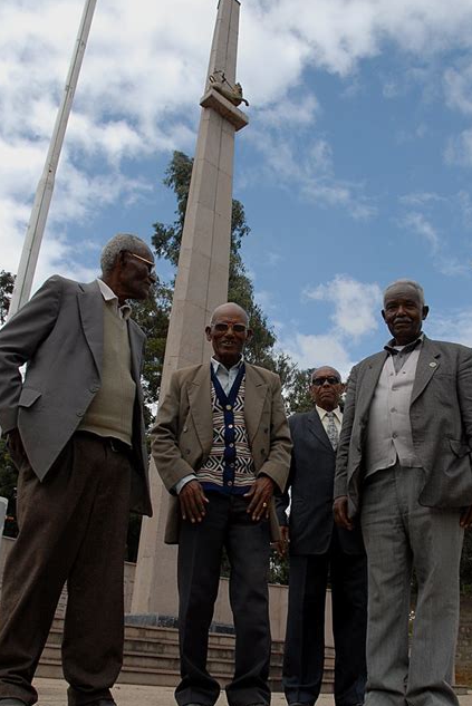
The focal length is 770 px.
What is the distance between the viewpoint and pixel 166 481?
3.25 metres

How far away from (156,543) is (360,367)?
23.3 feet

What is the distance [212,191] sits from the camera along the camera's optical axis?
12.0 m

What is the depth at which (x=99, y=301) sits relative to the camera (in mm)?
3273

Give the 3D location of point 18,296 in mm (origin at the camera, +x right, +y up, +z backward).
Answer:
(-1856, 486, -6564)

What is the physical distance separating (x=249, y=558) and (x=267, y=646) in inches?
14.0

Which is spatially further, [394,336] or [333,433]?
[333,433]

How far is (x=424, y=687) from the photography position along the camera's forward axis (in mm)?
2919

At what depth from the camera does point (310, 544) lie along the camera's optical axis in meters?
4.17

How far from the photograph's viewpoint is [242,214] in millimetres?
24656

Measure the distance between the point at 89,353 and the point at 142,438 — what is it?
17.4 inches

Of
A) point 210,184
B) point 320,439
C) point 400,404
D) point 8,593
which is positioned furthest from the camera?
point 210,184

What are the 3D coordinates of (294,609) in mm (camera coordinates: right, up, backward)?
(318, -1407, -4200)

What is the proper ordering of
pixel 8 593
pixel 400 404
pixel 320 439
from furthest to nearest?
1. pixel 320 439
2. pixel 400 404
3. pixel 8 593

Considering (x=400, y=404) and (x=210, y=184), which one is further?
(x=210, y=184)

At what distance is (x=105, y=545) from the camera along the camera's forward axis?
3.03 m

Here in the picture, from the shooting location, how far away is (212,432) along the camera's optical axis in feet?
11.1

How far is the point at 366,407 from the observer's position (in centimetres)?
345

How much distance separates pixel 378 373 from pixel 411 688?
134 cm

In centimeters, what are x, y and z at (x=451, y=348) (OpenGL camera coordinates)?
(97, 2, -344)

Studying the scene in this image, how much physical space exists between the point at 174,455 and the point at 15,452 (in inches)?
27.2

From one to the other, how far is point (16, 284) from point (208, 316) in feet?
15.9

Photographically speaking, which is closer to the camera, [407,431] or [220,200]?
[407,431]
